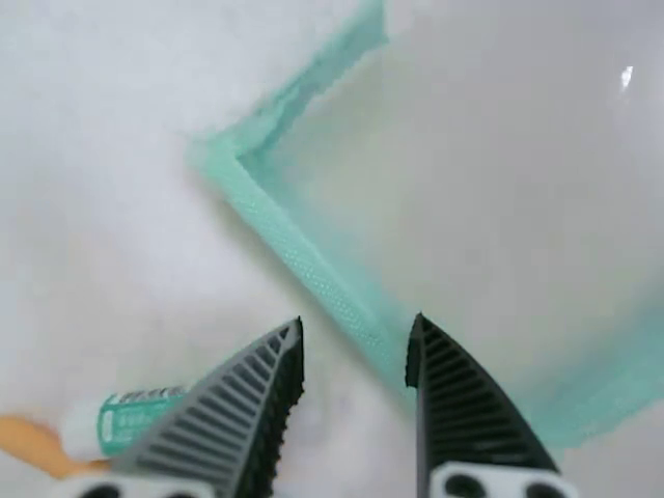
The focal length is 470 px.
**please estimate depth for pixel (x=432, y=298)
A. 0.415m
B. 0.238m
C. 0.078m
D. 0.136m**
D

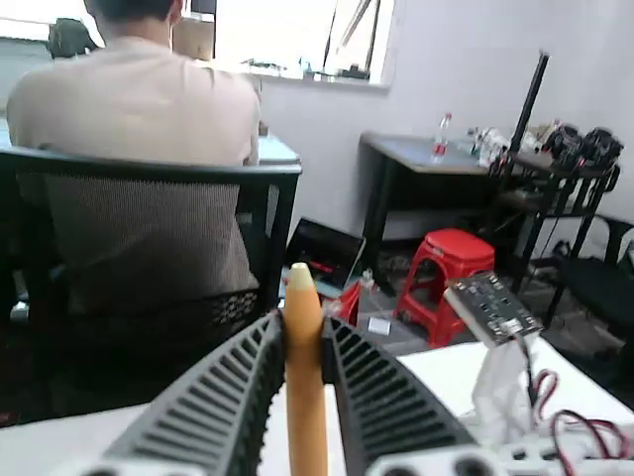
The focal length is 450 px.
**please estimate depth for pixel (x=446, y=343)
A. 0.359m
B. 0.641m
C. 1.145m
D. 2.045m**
D

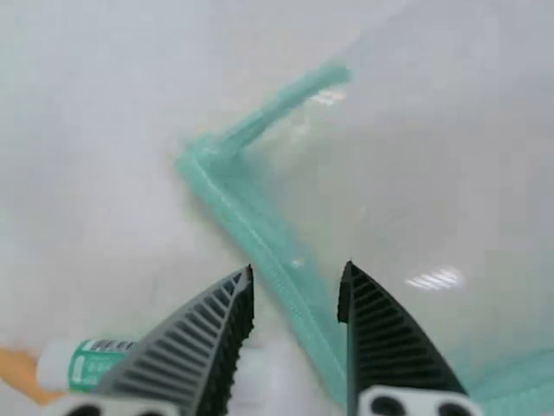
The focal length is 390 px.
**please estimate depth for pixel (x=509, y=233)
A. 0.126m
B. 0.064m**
A

